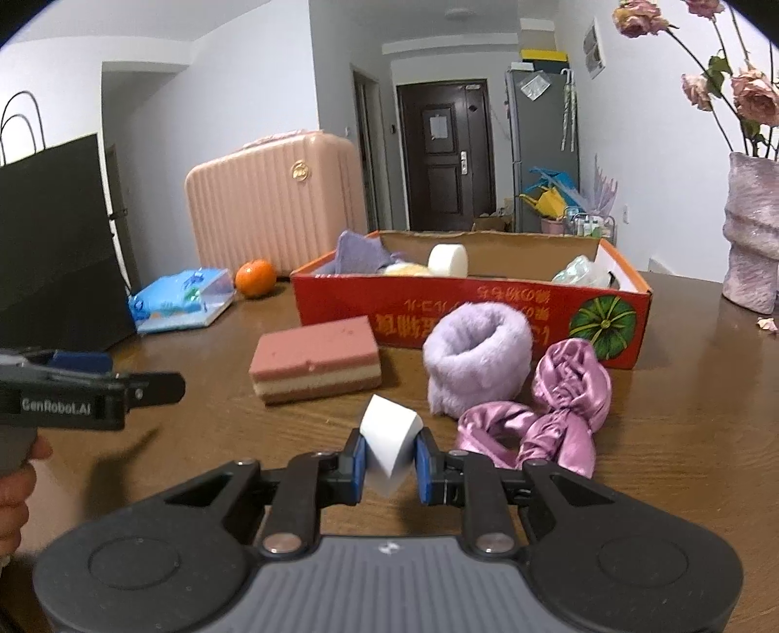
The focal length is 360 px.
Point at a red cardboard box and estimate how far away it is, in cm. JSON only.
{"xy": [438, 294], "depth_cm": 29.1}
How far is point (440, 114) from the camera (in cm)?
384.5
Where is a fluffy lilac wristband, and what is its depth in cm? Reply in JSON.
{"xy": [476, 355], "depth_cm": 20.8}
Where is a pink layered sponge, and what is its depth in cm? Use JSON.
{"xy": [317, 360], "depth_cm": 26.3}
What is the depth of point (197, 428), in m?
0.25
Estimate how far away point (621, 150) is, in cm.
136.8
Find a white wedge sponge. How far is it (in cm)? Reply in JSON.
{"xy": [388, 435], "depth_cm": 12.7}
